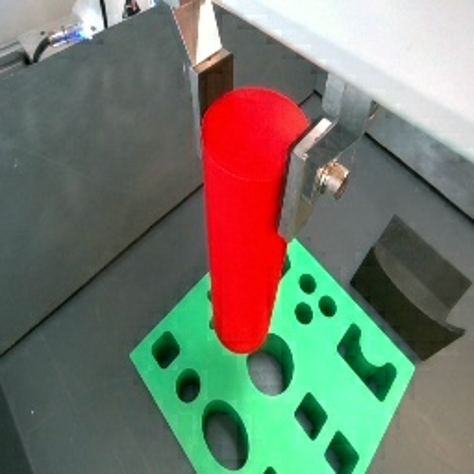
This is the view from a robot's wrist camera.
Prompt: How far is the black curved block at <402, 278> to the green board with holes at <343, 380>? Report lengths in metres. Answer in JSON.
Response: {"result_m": 0.186}

